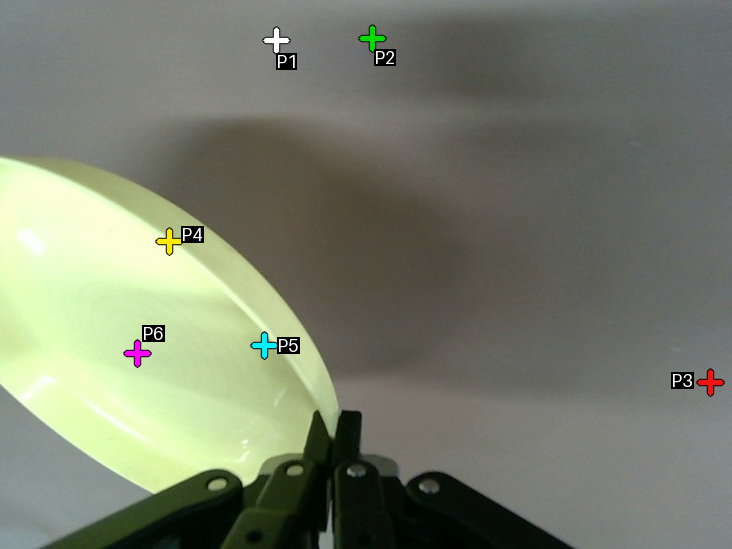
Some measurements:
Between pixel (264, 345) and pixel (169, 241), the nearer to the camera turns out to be pixel (169, 241).
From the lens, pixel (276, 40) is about 21.3cm away.
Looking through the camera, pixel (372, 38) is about 20.6cm away.
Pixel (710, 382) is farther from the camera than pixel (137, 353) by 8.8cm.
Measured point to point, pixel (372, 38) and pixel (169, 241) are 14.7cm apart.
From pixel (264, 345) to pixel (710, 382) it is 27.7cm.
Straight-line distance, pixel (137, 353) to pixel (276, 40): 15.8cm.
